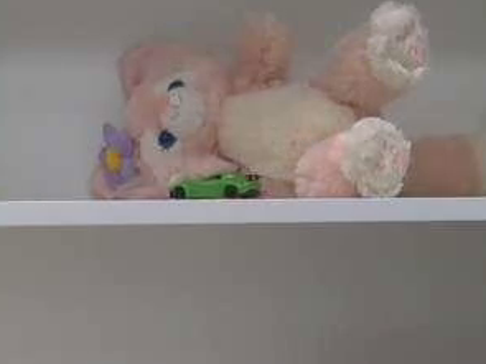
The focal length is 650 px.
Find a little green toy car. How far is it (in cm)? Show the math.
Position in the image: (218, 185)
Edge pixels: (175, 185), (259, 185)
Size in pixels = 259 - 175 = 84 px
Real size ≈ 7.4 cm
Depth = focal length * real size / size in pixels = 650 * 7.4 / 84 = 57.3 cm
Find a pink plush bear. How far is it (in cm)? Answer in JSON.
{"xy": [272, 116], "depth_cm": 60.7}
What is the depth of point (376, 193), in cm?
52.4
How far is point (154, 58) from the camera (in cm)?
68.8
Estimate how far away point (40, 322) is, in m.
0.724
